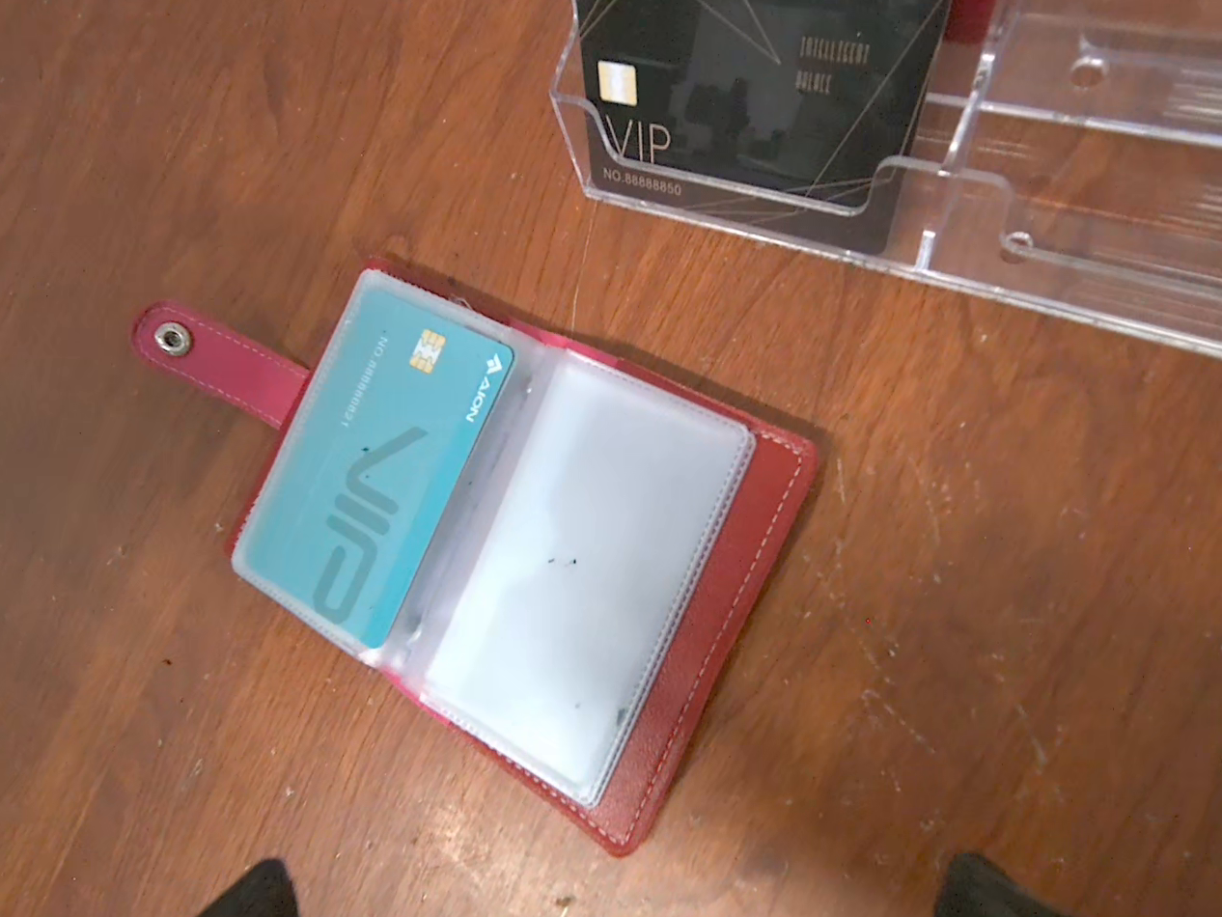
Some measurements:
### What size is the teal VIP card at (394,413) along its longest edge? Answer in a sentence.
Based on the photo, the length of the teal VIP card at (394,413) is estimated at 90 mm.

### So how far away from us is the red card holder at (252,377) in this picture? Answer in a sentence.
In camera coordinates, the red card holder at (252,377) has a depth of 222 mm.

